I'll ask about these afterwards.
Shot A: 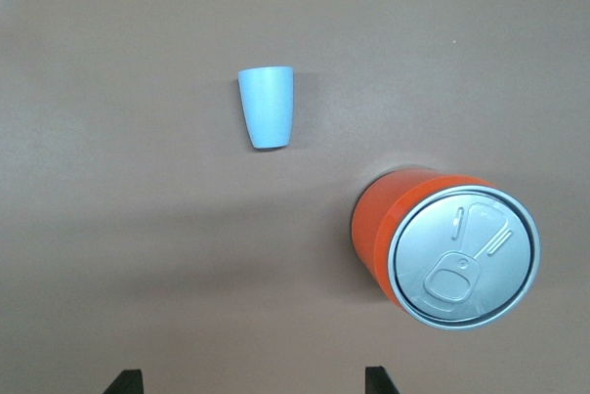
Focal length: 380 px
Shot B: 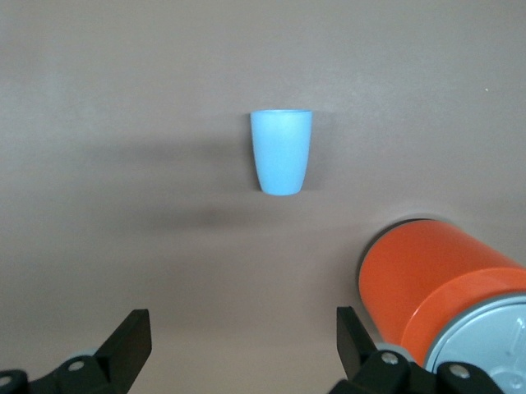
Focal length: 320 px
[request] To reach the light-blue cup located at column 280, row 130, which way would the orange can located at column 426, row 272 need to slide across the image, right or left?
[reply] Left.
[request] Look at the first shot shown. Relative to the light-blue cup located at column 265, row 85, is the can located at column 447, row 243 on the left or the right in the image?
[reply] Right.
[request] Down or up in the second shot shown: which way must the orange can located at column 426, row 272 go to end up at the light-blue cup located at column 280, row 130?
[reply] Up.
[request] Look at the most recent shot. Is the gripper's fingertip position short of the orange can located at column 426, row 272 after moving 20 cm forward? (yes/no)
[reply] No.
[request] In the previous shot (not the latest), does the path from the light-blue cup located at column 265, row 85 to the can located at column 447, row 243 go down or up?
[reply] Down.
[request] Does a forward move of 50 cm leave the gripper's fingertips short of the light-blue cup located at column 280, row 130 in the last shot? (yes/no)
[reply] No.
